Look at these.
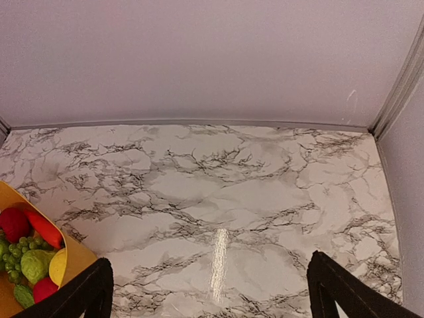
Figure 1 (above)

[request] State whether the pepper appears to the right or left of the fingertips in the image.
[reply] Left
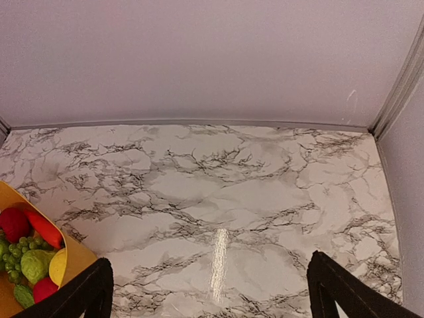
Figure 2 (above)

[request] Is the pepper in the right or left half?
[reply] Left
